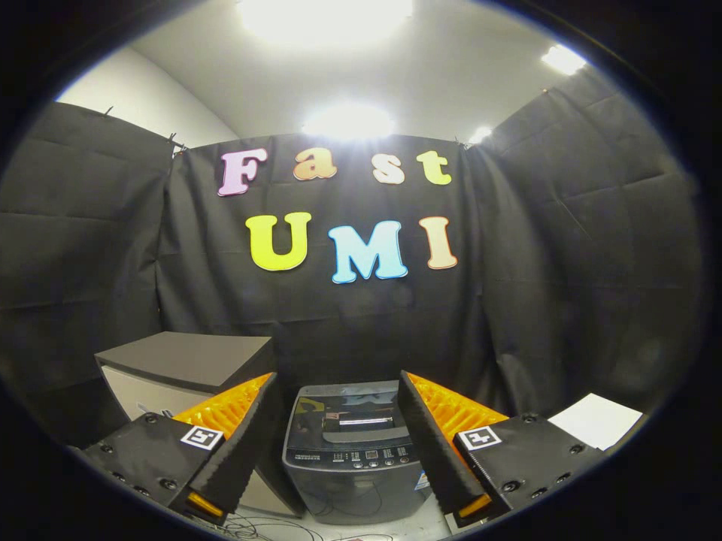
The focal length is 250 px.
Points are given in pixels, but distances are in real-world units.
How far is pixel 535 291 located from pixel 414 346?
62.7 cm

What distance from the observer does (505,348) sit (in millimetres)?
943

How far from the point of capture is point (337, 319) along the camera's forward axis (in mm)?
1098

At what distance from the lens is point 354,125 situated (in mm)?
2534

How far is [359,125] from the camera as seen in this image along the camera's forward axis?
2.531m

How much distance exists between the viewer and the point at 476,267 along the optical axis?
117.1cm

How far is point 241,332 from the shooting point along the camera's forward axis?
1.026 metres

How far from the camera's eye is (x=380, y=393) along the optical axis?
23.30 inches

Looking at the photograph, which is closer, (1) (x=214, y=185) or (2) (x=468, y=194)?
(1) (x=214, y=185)

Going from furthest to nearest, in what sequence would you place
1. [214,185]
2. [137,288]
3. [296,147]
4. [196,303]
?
[296,147]
[214,185]
[196,303]
[137,288]

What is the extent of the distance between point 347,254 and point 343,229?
14.0cm

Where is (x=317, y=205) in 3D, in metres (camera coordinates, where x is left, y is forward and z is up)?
(0.211, 1.176, 0.373)

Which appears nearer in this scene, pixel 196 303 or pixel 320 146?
pixel 196 303

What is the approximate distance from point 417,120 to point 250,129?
2080mm

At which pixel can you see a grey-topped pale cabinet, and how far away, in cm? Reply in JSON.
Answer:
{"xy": [181, 372], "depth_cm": 32.0}

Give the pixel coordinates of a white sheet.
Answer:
(595, 419)

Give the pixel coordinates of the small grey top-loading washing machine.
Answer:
(350, 450)

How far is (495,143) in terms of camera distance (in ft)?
3.331

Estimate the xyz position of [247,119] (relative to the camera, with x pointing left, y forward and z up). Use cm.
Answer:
(133.0, 222.7, 215.0)

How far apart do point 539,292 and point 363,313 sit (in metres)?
0.791
